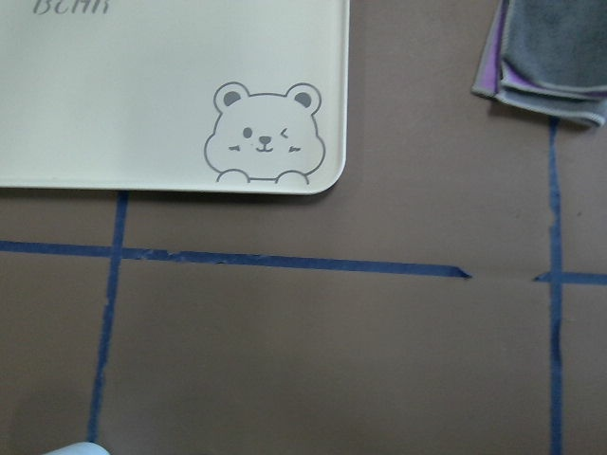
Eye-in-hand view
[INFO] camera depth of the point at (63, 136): 42.1 centimetres.
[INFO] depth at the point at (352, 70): 42.3 centimetres.
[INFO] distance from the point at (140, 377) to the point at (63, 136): 24.0 centimetres.
